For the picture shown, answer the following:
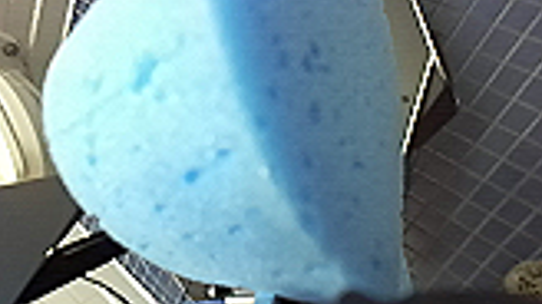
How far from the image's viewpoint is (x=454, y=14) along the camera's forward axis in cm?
60.5

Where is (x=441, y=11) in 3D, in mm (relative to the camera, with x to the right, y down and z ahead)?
(353, -292, 612)

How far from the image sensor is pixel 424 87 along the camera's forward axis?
357mm

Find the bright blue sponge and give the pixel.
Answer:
[223,147]

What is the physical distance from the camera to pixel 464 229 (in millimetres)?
658

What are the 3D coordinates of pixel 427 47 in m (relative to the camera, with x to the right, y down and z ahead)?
(0.186, -0.124, 0.350)

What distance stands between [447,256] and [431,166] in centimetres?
21.4

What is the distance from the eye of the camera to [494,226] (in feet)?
2.088

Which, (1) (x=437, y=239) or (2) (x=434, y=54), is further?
(1) (x=437, y=239)

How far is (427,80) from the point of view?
14.06 inches

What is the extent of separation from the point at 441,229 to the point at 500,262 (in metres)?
0.130

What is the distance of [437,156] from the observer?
0.657m

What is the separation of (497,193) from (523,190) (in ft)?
0.145

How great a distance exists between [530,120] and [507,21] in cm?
19.9

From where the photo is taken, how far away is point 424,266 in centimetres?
70.0

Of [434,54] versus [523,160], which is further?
[523,160]

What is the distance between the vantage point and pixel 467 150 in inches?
24.95
